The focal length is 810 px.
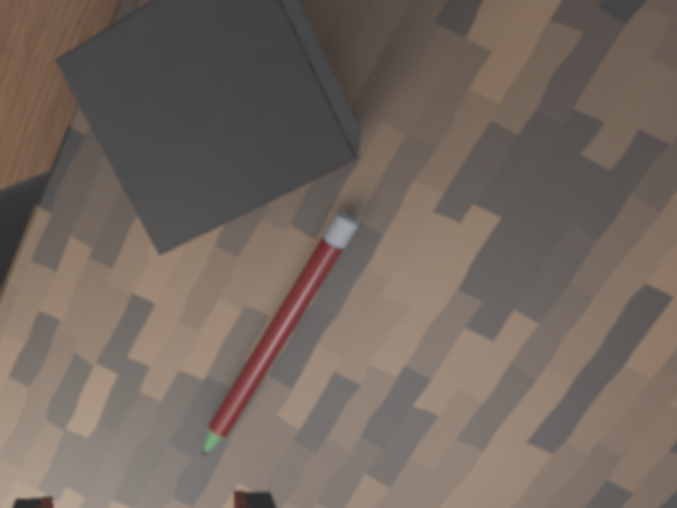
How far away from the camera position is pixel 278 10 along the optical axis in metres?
0.200

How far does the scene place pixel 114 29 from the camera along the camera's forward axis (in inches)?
7.95

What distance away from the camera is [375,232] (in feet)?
0.893

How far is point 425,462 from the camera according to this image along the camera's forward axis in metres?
0.291

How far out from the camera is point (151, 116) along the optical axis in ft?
0.679

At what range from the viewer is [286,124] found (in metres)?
0.206

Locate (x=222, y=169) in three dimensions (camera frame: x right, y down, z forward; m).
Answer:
(-0.030, -0.022, 0.210)

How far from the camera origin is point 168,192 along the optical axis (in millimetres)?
212

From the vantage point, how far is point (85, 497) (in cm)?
30.2
